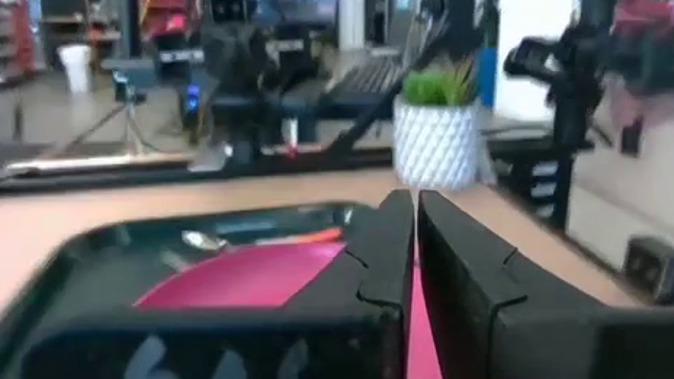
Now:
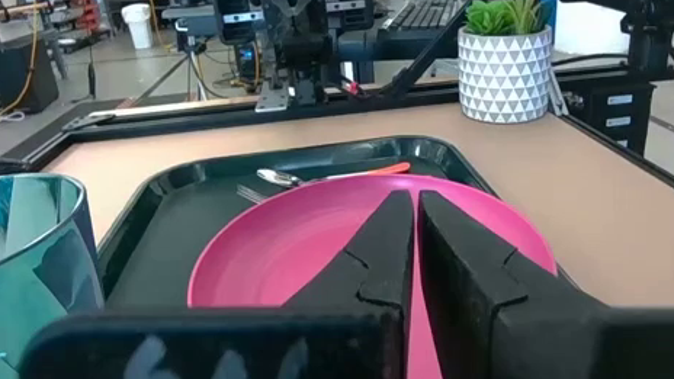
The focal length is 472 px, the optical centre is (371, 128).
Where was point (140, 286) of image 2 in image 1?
hidden
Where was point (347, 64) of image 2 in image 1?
[289, 123]
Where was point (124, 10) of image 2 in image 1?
[62, 52]
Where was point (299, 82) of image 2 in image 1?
[237, 142]
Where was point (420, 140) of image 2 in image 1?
[352, 206]
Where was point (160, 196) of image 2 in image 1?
[76, 260]
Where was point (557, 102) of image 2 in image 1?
[485, 171]
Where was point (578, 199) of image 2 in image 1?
hidden
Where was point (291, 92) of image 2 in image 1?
[228, 152]
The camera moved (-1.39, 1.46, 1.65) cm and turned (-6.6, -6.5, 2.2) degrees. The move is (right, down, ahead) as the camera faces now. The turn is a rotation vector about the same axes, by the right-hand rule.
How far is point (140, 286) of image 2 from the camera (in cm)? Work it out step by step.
Match in image 1: hidden, so can't triangulate
Estimated depth ≈ 37.8 cm
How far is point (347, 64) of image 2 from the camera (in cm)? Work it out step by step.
Match in image 1: (289, 123)
Lens distortion: small
With the camera's turn undone = (289, 123) rotated by (6.6, 6.5, -2.2) degrees = (342, 71)
Disparity in y = 71 - 64 = 7 px, too small to triangulate
Estimated depth ≈ 101.5 cm
